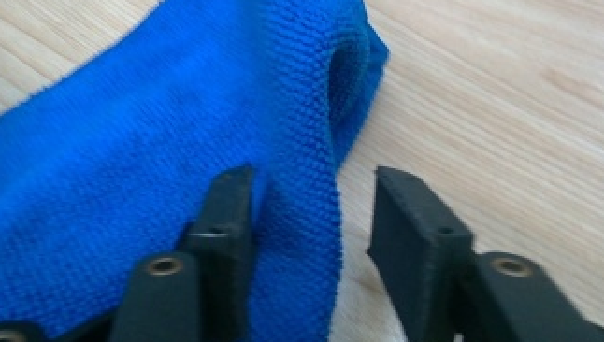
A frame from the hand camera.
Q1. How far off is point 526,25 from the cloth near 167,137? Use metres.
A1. around 0.15 meters

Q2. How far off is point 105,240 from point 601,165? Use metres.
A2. around 0.16 meters

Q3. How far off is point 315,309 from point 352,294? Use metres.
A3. around 0.04 meters

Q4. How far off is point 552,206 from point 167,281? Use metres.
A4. around 0.12 meters

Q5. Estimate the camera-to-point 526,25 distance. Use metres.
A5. around 0.17 meters

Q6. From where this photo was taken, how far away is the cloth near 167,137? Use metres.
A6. around 0.12 meters

